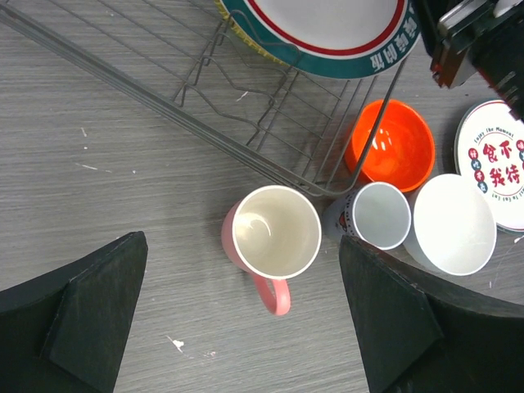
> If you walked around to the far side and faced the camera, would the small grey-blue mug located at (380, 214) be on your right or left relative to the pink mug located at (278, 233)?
left
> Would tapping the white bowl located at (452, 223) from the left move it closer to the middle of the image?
no
